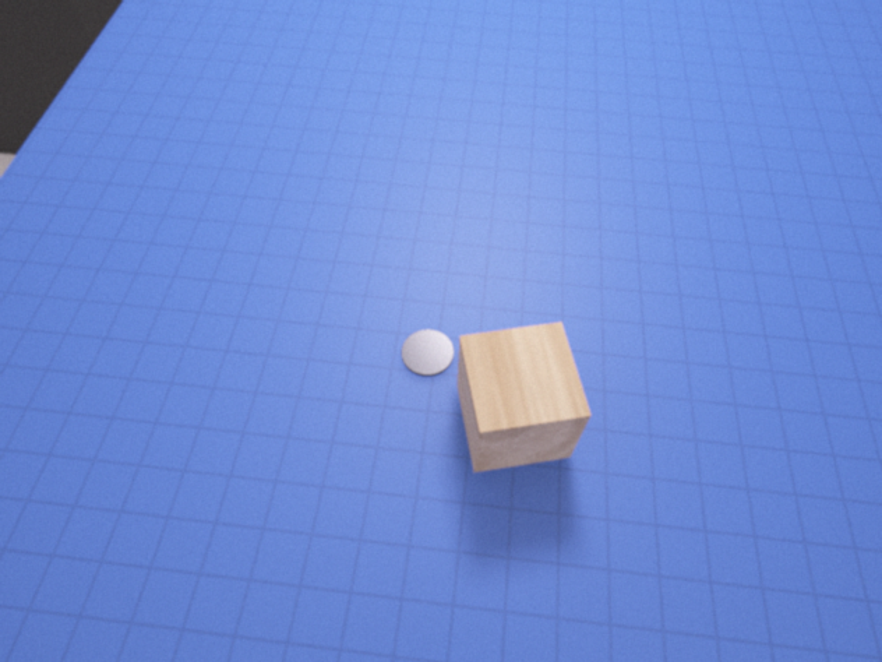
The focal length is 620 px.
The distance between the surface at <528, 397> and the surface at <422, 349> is 0.07 m.
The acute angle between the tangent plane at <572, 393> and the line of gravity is 90°.
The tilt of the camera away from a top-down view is 33°.
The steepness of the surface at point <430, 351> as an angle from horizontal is 0°.
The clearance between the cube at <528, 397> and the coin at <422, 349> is 0.01 m.
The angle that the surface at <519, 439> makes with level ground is 90°.
